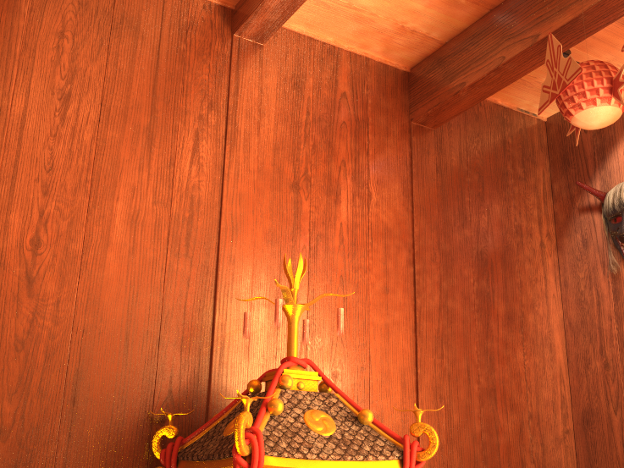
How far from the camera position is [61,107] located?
7.66 ft

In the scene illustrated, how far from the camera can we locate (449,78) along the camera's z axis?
289cm

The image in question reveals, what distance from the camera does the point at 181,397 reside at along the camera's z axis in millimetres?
2280

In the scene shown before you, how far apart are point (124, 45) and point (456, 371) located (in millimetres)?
1680

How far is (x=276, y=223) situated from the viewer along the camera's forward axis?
103 inches

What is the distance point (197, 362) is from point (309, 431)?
556mm

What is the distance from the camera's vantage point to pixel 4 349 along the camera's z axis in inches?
81.6

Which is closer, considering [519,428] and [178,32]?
[178,32]

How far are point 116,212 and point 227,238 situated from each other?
0.37 m

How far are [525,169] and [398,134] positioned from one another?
28.2 inches

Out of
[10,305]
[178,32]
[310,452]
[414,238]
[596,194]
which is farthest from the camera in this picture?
[596,194]

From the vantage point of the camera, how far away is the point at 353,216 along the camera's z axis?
2.79 metres

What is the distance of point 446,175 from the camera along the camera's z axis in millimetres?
3098

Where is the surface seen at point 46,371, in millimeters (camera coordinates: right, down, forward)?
(-732, 381, 2110)

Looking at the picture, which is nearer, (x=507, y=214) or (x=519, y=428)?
(x=519, y=428)

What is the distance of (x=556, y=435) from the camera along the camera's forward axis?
119 inches

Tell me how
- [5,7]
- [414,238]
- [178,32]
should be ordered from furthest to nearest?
[414,238], [178,32], [5,7]

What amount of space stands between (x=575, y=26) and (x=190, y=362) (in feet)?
5.37

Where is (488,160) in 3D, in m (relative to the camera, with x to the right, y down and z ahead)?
(0.78, -0.32, 3.26)

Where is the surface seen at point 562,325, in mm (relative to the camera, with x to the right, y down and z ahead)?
(1089, 397, 3209)

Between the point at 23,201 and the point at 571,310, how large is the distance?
7.33 ft

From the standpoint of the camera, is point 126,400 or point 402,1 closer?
point 126,400

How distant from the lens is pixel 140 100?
248 centimetres
